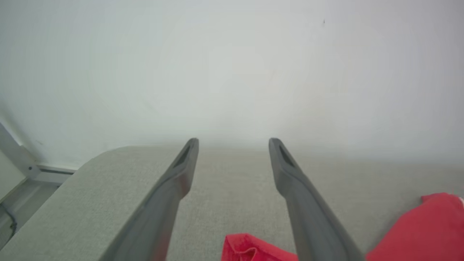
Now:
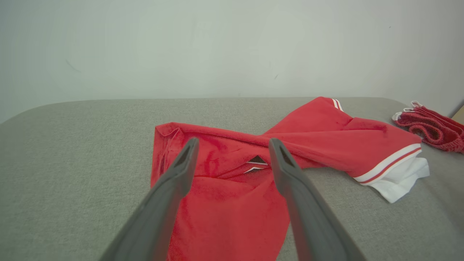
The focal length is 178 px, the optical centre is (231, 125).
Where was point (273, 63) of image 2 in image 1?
[370, 117]
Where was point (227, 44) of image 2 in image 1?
[314, 93]
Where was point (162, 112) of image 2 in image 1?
[236, 186]
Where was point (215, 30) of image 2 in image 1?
[302, 79]
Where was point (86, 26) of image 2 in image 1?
[168, 71]
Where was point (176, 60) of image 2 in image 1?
[251, 107]
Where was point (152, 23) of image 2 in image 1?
[233, 70]
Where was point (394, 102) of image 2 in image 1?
out of view
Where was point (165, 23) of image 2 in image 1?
[246, 71]
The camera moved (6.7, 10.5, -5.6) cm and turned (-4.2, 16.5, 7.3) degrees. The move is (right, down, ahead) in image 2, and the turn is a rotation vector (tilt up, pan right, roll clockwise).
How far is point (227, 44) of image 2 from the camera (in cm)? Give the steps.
Match in image 1: (314, 93)
Lens distortion: small
Corrected for the turn = (314, 93) rotated by (4.2, -16.5, -7.3) degrees = (253, 76)
Disparity in y = 76 - 44 = 32 px
Pixels from centre = 76 - 125 = -49 px
Depth = (focal length * move down - pixels from centre * move ahead) / disparity = (178 * 10.5 - (-49) * (-5.6)) / 32 = (1869 - 274.4) / 32 = 1594.6 / 32 = 49.8 cm
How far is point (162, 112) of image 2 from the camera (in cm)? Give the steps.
Match in image 1: (236, 186)
Lens distortion: small
Corrected for the turn = (236, 186) rotated by (4.2, -16.5, -7.3) degrees = (191, 175)
Disparity in y = 175 - 112 = 63 px
Pixels from centre = 175 - 125 = 50 px
Depth = (focal length * move down - pixels from centre * move ahead) / disparity = (178 * 10.5 - 50 * (-5.6)) / 63 = (1869 - (-280)) / 63 = 2149 / 63 = 34.1 cm
